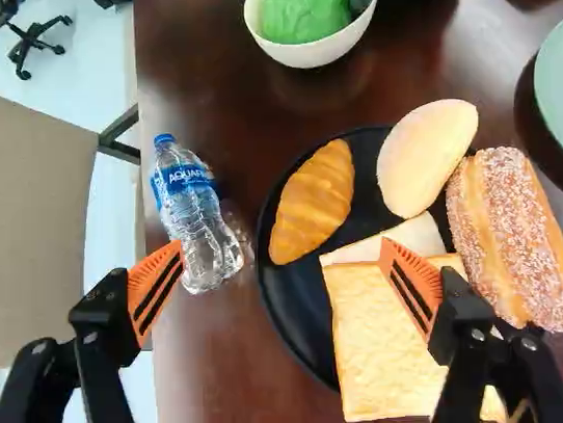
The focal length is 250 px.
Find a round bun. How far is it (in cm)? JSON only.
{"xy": [426, 159], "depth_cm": 20.6}
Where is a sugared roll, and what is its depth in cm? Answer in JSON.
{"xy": [517, 236], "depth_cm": 16.4}
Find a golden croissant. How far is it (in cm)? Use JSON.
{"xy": [316, 203], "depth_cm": 23.1}
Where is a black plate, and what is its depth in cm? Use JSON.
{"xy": [285, 324], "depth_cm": 23.5}
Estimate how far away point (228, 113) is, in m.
0.347
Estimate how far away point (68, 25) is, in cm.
205.1
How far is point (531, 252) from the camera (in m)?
0.159
